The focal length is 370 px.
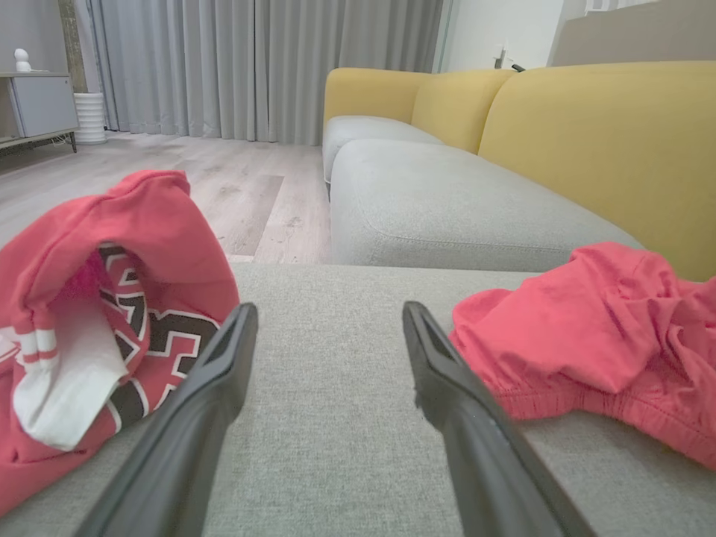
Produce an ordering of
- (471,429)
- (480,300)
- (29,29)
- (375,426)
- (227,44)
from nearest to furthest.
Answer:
(471,429) < (375,426) < (480,300) < (29,29) < (227,44)

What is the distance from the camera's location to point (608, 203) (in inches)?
34.54

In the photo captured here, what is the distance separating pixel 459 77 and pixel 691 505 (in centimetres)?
207.6

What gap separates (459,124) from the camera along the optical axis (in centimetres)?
176.2

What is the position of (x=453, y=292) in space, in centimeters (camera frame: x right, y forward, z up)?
(9.3, 36.2, -2.4)

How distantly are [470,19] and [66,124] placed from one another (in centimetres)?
275.7

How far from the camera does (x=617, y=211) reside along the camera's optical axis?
846 mm

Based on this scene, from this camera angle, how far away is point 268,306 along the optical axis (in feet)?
0.991

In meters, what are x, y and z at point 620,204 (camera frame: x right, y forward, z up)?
(0.578, 0.841, 0.140)

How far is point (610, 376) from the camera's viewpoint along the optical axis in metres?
0.205

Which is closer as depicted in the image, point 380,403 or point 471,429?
point 471,429

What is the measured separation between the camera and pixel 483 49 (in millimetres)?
2340

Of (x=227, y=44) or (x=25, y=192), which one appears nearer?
(x=25, y=192)

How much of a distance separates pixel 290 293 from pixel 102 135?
3182mm

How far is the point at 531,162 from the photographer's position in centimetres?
120.2

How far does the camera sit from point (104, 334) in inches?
6.78

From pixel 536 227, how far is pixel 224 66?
10.999 feet

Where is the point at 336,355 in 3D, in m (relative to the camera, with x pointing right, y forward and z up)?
(-0.015, 0.249, -0.060)

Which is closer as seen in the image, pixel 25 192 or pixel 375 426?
pixel 375 426

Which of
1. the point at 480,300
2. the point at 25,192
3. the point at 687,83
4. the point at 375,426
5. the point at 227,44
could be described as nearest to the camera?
the point at 375,426

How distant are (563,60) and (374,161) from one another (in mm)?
1131

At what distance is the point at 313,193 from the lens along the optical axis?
201.8 centimetres

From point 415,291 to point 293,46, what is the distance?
3.473m
